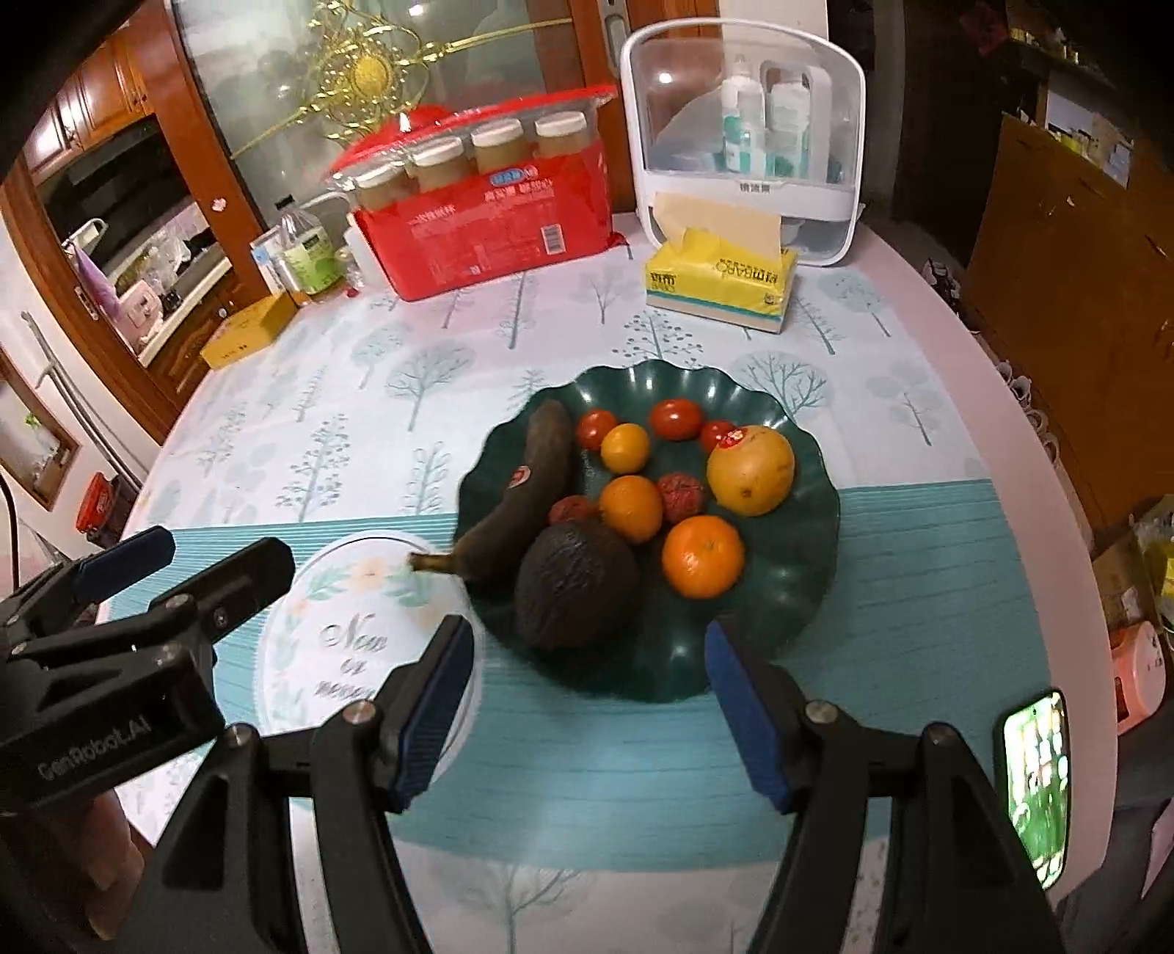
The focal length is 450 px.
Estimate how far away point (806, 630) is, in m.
0.230
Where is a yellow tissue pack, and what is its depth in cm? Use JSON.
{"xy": [706, 276], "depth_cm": 35.0}
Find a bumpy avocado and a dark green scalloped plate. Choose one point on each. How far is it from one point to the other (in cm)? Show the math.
Bumpy avocado: at (577, 588), depth ≈ 21.4 cm
Dark green scalloped plate: at (654, 660), depth ≈ 22.4 cm
Offset across the image ≈ 5.8 cm
Depth offset = 22.4 - 21.4 = 1.0 cm
Distance = √(offset across the image² + depth offset²) = √(5.8² + 1.0²) = 5.9 cm
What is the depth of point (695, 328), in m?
0.382
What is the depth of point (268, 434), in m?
0.411
